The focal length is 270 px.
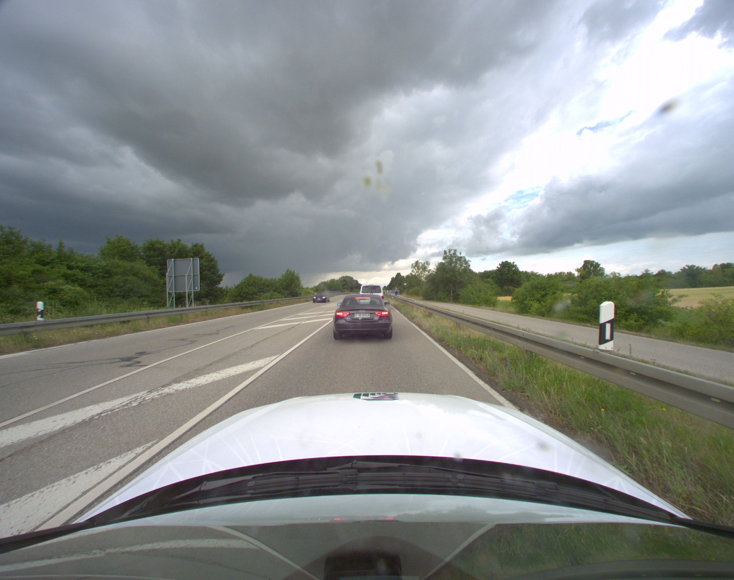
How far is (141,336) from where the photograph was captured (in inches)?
382

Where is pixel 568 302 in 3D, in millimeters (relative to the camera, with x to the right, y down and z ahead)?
(10356, 732, 14502)

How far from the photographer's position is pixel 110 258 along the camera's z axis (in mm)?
26321

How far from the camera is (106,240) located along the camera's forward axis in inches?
1055

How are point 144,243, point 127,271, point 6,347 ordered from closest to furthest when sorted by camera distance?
1. point 6,347
2. point 127,271
3. point 144,243

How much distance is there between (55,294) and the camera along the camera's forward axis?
652 inches

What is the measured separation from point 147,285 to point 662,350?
32325mm

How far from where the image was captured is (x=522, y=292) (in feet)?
55.5

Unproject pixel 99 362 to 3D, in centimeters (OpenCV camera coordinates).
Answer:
(-601, 162, 606)

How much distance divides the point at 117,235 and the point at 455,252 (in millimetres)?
35011

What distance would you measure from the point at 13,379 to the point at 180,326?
312 inches

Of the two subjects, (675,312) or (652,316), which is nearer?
(675,312)

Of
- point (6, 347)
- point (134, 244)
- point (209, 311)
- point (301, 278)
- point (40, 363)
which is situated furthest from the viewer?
point (301, 278)

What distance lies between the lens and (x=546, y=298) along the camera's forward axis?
15806mm

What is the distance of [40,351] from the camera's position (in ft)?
24.3

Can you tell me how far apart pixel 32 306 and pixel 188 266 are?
24.6ft

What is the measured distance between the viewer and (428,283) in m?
36.8

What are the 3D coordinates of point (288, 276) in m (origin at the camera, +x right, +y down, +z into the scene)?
(-13.70, -1.89, 44.89)

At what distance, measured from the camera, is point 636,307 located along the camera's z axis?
10.3 m

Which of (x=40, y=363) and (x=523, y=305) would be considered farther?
(x=523, y=305)

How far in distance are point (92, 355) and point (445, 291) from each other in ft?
102

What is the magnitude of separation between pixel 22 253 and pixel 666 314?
36419mm

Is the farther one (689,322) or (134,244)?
(134,244)
